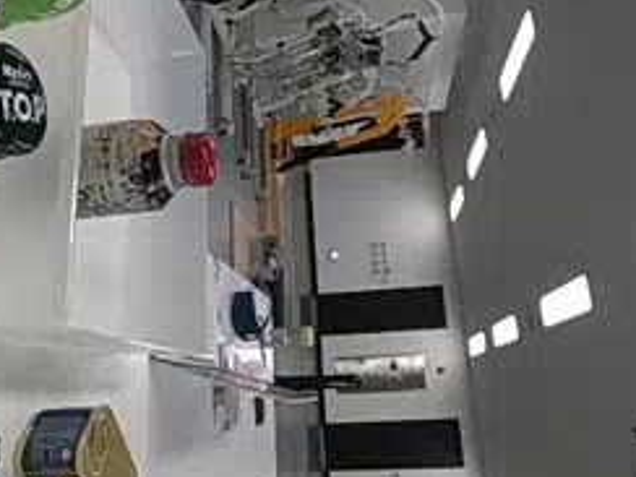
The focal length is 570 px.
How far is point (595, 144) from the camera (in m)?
3.834
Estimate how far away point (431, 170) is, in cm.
864.1
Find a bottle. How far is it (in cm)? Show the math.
Pixel: (142, 162)
Endpoints: (141, 122), (149, 210)
Apparent size = sqrt((149 - 141)^2 + (210 - 122)^2) = 88 px
Real size ≈ 6.1 cm
Distance from the camera = focal length * real size / apparent size = 570 * 6.1 / 88 = 39.5 cm
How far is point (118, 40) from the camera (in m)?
0.593
